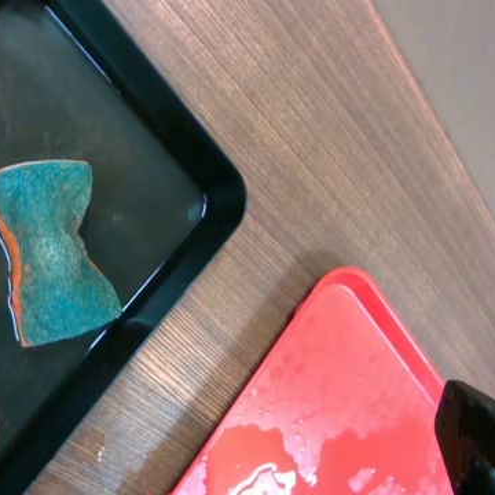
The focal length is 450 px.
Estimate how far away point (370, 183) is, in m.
0.403
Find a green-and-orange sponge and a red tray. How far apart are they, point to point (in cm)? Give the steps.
Green-and-orange sponge: pixel (36, 193), depth: about 22.2 cm
Red tray: pixel (326, 431), depth: about 36.7 cm
Difference across the image: about 25.4 cm
Depth difference = 36.7 - 22.2 = 14.5 cm
Straight-line distance = sqrt(difference across the image^2 + depth difference^2) = sqrt(25.4^2 + 14.5^2) = 29.2 cm
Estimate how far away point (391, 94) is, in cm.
42.1
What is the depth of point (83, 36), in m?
0.263
